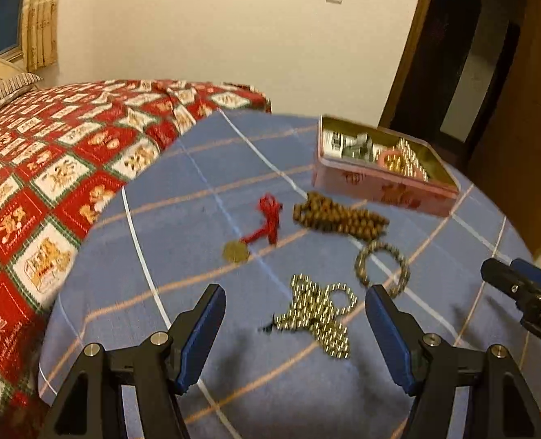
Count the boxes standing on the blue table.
There is one box on the table.

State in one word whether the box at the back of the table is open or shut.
Open

Give me the depth of the surface at [221, 72]. Use millimetres. Just the number.
1375

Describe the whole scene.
A table covered in blue cloth with pale crossing lines holds a pink box of small items and several loose pieces, including red, brown, dark green and cream ones. To the left is a bed with a red, green and cream patterned cover, and behind are a plain pale wall and a dark brown doorway. Black gripper parts show along the lower and right edges.

The surface at [304, 432] — depth (millimetres)? Just the number.
106

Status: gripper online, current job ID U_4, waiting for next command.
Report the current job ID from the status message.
Job ID U_4

